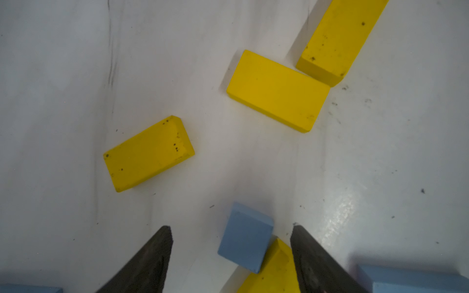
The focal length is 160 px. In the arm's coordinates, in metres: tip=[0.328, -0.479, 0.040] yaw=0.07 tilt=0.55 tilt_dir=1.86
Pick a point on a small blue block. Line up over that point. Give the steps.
Small blue block: at (250, 226)
Where the gripper would land: (235, 226)
Gap right in the picture ≈ 0.009 m
Gap up in the picture ≈ 0.000 m
Picture right, in the arm's axes = (cos(yaw), sin(yaw)) = (cos(0.07), sin(0.07)) = (0.998, 0.070)
Picture up, in the arm's axes = (-sin(yaw), cos(yaw)) = (-0.070, 0.998)
Move = gap right × picture right + gap up × picture up = 0.009 × (0.998, 0.070) + 0.000 × (-0.070, 0.998) = (0.009, 0.001) m
Goal = tip + move = (0.328, -0.479) + (0.009, 0.001) = (0.337, -0.478) m
Length of the move = √(0.009² + 0.001²) = 0.009 m
Lined up before moving (within 0.02 m)? 0.009 < 0.02, so yes
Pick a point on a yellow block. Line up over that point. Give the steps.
Yellow block: at (160, 147)
Where the gripper would land: (235, 226)
Gap right in the picture ≈ -0.052 m
Gap up in the picture ≈ 0.049 m
Picture right, in the arm's axes = (cos(yaw), sin(yaw)) = (cos(0.07), sin(0.07)) = (0.998, 0.070)
Picture up, in the arm's axes = (-sin(yaw), cos(yaw)) = (-0.070, 0.998)
Move = gap right × picture right + gap up × picture up = -0.052 × (0.998, 0.070) + 0.049 × (-0.070, 0.998) = (-0.055, 0.045) m
Goal = tip + move = (0.328, -0.479) + (-0.055, 0.045) = (0.273, -0.434) m
Length of the move = √((-0.055)² + 0.045²) = 0.071 m
Lined up before moving (within 0.02 m)? 0.071 ≥ 0.02, so no
